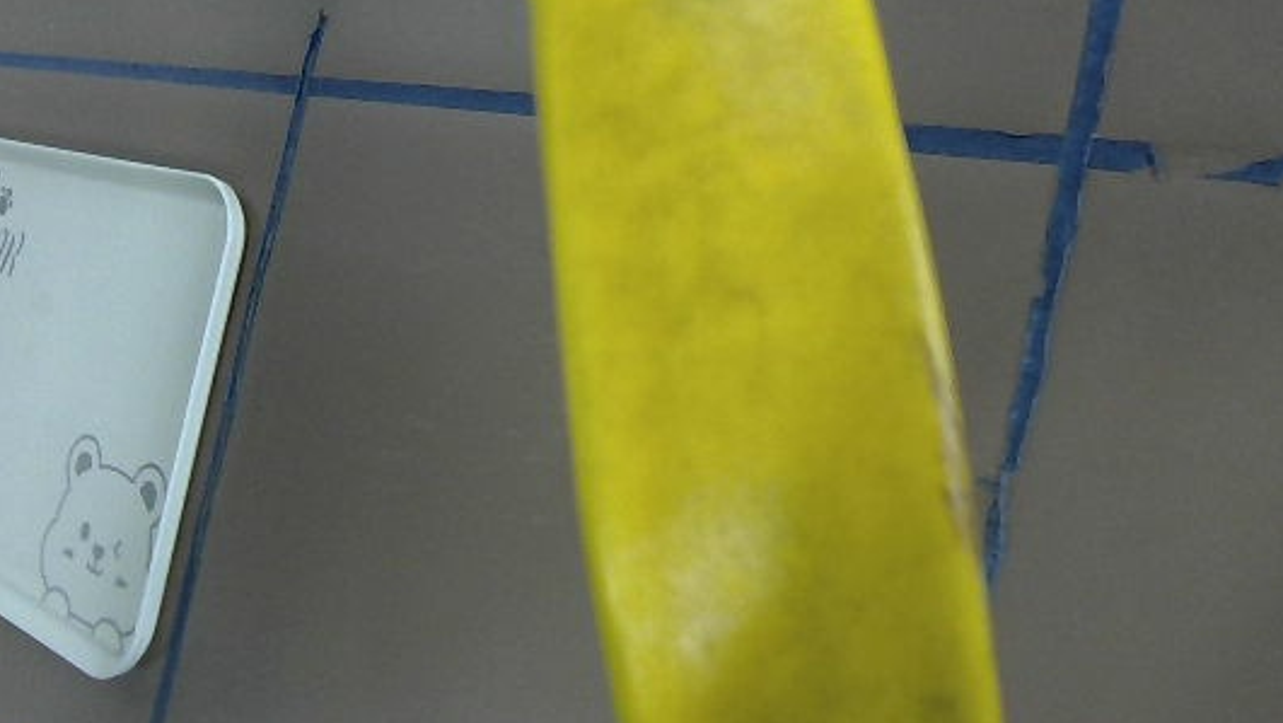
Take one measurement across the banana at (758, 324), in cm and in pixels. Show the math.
Real span ≈ 3.7 cm
Edge pixels: (564, 348), (938, 302)
Span in pixels = √((938 - 564)² + (348 - 302)²) = 377 px
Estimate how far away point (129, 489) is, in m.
0.604
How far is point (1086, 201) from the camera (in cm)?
35.5
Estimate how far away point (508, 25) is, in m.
0.503
